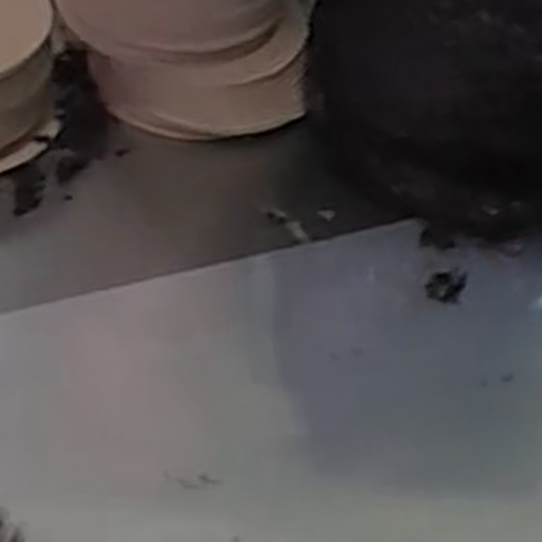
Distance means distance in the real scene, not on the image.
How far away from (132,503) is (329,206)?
0.25 metres

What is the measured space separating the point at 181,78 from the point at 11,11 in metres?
0.13

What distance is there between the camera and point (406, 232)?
2.189 feet

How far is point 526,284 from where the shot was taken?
0.66m

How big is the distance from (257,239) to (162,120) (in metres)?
0.12

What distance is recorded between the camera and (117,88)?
0.70 meters

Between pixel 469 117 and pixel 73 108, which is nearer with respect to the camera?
pixel 469 117

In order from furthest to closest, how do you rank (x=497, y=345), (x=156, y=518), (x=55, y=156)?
1. (x=55, y=156)
2. (x=497, y=345)
3. (x=156, y=518)

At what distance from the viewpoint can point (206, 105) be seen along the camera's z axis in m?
0.69

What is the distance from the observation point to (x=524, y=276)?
25.93 inches

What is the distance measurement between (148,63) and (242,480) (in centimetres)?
29.2

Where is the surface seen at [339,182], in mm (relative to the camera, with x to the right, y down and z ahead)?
(46, -59, 686)

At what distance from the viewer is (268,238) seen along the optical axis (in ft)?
2.19

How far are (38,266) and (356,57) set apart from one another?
9.32 inches

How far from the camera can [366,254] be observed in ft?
2.14

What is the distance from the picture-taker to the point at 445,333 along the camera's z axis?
627 millimetres

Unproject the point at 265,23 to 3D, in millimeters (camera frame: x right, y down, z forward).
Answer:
(-4, -167, 686)

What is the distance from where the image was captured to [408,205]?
2.211 feet

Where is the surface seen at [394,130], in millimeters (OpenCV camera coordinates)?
(79, -89, 648)

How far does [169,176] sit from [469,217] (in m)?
0.20

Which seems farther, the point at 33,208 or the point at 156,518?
the point at 33,208

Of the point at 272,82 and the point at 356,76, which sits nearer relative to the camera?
the point at 356,76

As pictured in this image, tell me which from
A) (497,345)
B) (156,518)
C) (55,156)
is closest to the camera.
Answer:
(156,518)
